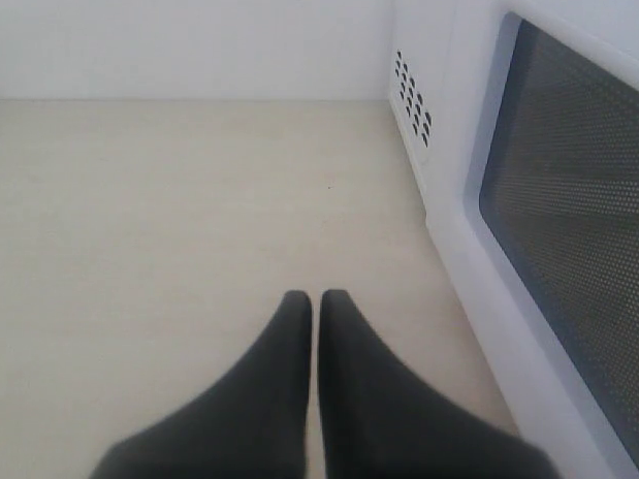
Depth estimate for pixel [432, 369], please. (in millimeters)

Depth: 329 mm.

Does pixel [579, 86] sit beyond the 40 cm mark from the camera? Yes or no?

no

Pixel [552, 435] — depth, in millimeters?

Pixel [552, 435] sits about 243 mm away.

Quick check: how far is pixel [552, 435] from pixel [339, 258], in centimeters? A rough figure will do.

My estimate is 21 cm.

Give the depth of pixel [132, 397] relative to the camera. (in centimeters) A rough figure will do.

Somewhere near 31 cm.

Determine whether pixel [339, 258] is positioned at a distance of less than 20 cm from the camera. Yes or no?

no

